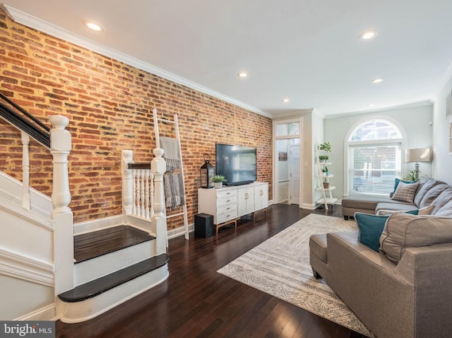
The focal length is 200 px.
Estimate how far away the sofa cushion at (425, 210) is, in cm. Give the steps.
Opposite edges: (418, 209), (433, 209)
Actual size ≈ 13.2 cm
Apparent size = 433 - 418 = 15 px
Distance from the camera = focal length · actual size / apparent size = 200 · 13.2 / 15 = 176.0 cm
